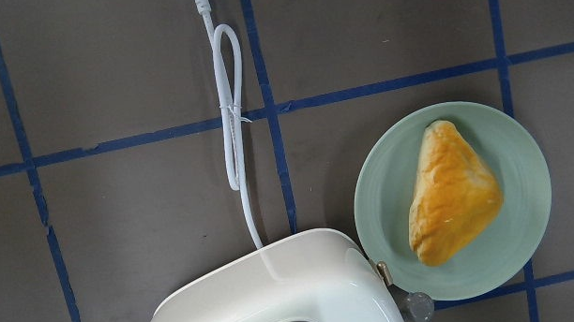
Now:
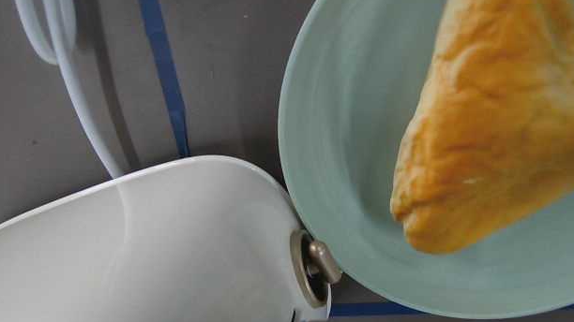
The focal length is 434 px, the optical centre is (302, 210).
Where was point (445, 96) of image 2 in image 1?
[430, 186]
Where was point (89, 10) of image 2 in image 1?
[249, 165]
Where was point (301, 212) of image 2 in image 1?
[367, 253]
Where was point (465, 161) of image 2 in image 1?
[443, 212]
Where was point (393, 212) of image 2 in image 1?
[411, 246]
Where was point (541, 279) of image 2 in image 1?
[487, 274]
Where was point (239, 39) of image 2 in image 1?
[325, 172]
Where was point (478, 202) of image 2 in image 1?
[451, 232]
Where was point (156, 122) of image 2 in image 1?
[279, 217]
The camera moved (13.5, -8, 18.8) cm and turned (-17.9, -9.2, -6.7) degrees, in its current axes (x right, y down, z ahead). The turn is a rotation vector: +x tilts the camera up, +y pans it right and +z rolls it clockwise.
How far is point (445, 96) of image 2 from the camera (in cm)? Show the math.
Match in image 1: (430, 186)
Lens distortion: small
Corrected for the turn = (430, 186) rotated by (17.9, 9.2, 6.7) degrees = (533, 59)
Shift in x = 533 − 445 = 88 px
Pixels from centre = 533 − 302 = 231 px
Depth = (focal length × move right − pixels from centre × move ahead) ÷ shift = (434 × 13.5 − 231 × 18.8) ÷ 88 = (5859 − 4342.8) ÷ 88 = 1516.2 ÷ 88 = 17.2 cm
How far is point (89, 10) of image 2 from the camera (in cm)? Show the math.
Match in image 1: (249, 165)
Lens distortion: small
Corrected for the turn = (249, 165) rotated by (17.9, 9.2, 6.7) degrees = (332, 17)
Shift in x = 332 − 89 = 243 px
Pixels from centre = 332 − 302 = 30 px
Depth = (focal length × move right − pixels from centre × move ahead) ÷ shift = (434 × 13.5 − 30 × 18.8) ÷ 243 = (5859 − 564) ÷ 243 = 5295 ÷ 243 = 21.8 cm
